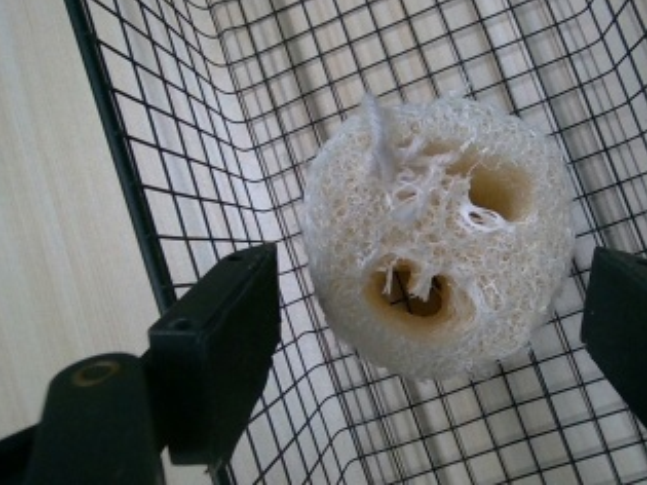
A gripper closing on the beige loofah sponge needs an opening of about 2.3 in.
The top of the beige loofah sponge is 3.6 in above the tabletop.
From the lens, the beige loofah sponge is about 3.8 in away.
